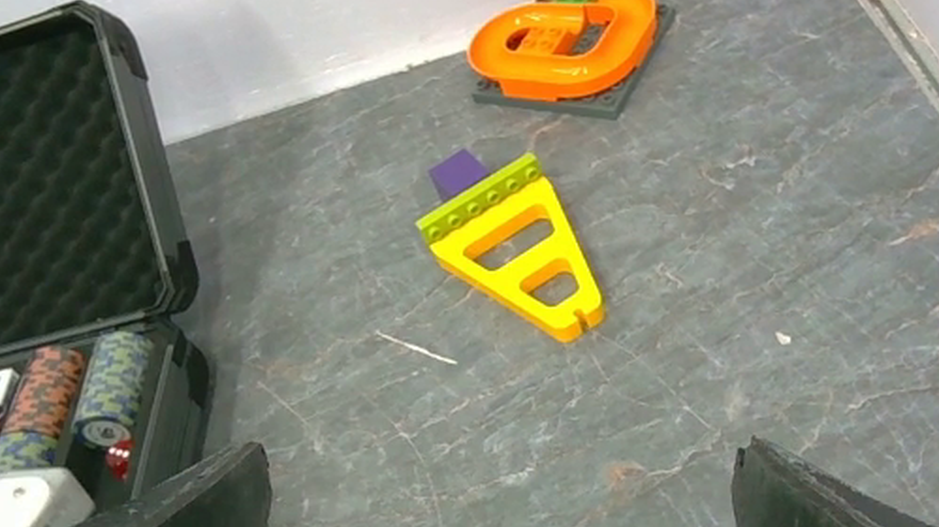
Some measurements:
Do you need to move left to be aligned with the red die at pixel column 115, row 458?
yep

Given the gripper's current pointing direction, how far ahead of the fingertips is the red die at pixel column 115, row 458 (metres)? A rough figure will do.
0.18

